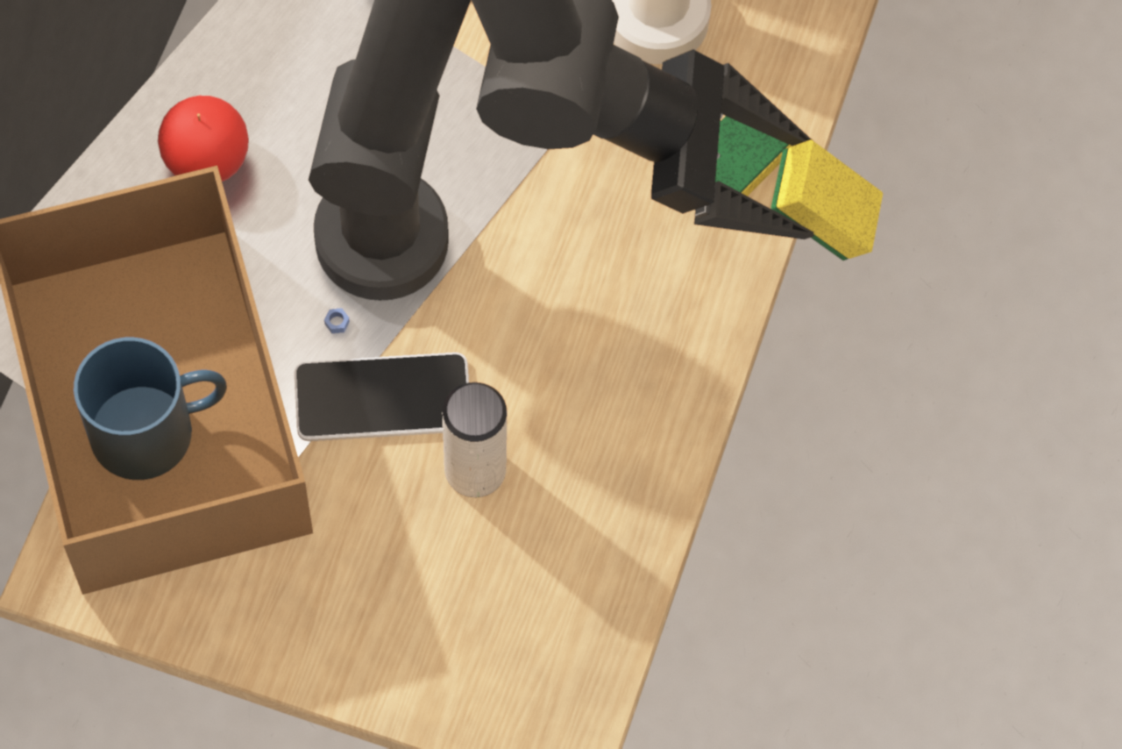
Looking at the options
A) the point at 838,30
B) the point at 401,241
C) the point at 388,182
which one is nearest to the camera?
the point at 388,182

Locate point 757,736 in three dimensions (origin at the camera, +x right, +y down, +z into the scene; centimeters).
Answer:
(22.5, 41.3, 329.4)

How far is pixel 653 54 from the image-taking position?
8.601ft

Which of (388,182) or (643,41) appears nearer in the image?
(388,182)

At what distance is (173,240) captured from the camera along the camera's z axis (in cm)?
254.3

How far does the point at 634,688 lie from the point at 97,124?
52.92 inches

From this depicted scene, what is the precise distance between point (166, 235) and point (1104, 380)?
1390mm

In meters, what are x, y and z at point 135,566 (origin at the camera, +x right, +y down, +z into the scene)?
(-0.354, 0.159, 2.397)

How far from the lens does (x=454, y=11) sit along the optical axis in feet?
6.959

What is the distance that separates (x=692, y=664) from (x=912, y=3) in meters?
0.934

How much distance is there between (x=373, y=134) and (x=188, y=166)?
285 millimetres

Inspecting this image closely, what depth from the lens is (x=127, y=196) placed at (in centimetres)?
244.7

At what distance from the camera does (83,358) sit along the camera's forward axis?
8.218ft

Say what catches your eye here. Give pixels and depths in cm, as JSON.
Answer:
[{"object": "sponge", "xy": [827, 200], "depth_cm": 231.6}, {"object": "mug", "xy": [138, 407], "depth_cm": 248.3}]

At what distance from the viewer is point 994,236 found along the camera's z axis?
11.672 ft

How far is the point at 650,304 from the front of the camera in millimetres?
2544

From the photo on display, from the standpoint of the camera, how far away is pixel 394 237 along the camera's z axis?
2480 millimetres

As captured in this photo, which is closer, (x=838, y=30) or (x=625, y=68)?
(x=625, y=68)
